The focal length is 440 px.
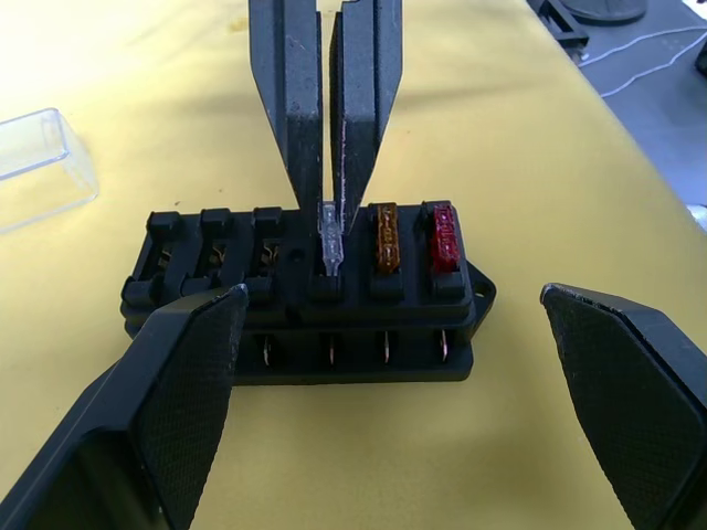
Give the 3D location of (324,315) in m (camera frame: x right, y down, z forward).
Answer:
(-0.006, 0.013, 0.106)

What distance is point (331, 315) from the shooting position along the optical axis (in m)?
0.105

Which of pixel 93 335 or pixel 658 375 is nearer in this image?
pixel 658 375

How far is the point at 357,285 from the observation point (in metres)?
0.107

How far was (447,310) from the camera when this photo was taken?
10.4cm

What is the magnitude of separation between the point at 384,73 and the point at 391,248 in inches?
1.58

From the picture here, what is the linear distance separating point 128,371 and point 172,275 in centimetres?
6.0

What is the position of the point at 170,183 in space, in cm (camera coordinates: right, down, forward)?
(-7.2, -3.2, 17.4)

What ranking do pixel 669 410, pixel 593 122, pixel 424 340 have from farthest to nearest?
pixel 593 122
pixel 424 340
pixel 669 410

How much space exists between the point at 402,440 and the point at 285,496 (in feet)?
0.103

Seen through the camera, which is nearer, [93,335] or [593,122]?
[93,335]

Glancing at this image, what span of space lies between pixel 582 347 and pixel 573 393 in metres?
0.011

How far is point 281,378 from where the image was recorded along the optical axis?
118 millimetres

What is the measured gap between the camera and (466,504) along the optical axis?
99mm

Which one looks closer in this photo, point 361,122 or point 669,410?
point 669,410

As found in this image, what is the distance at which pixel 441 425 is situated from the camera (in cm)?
11.2

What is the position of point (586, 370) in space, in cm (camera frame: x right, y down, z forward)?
(4.5, 2.1, 8.3)

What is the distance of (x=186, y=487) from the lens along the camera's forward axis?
68 millimetres

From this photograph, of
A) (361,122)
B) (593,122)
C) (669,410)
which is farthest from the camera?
(593,122)

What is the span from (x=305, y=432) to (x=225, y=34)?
230mm

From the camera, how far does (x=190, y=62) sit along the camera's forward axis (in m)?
0.233

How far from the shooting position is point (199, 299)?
0.084 m

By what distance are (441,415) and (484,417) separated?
0.011 metres
